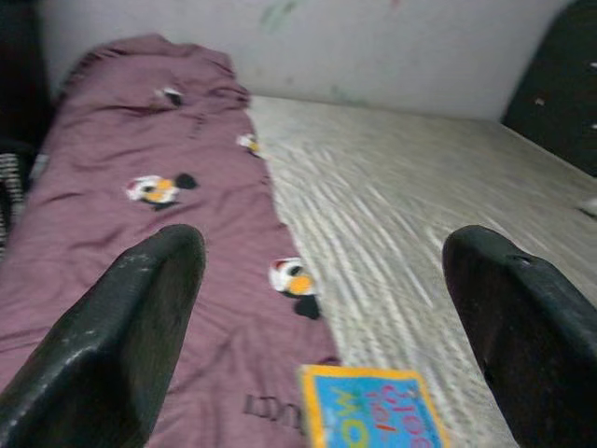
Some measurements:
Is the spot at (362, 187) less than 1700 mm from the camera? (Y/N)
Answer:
Y.
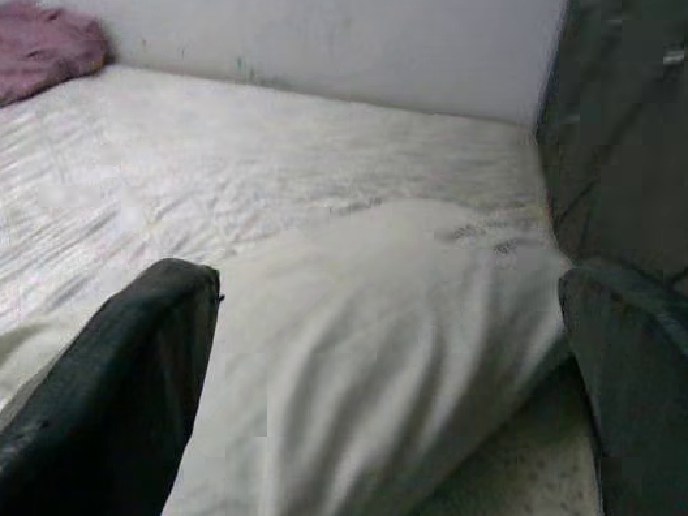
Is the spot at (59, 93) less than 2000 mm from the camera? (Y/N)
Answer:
Y.
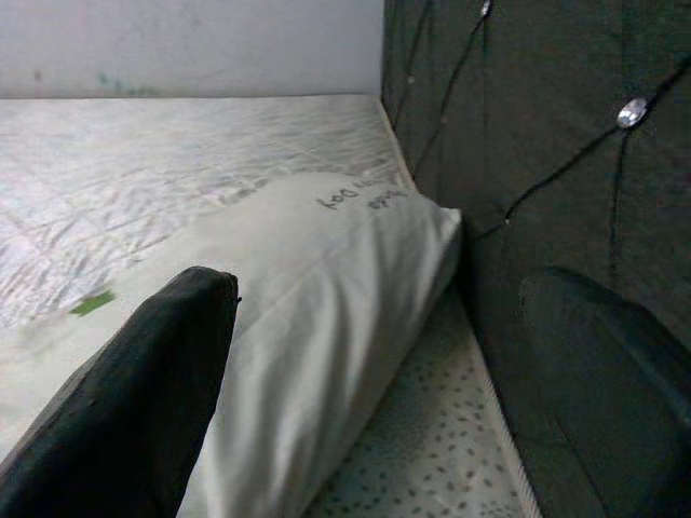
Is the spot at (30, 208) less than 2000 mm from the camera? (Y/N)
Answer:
Y.
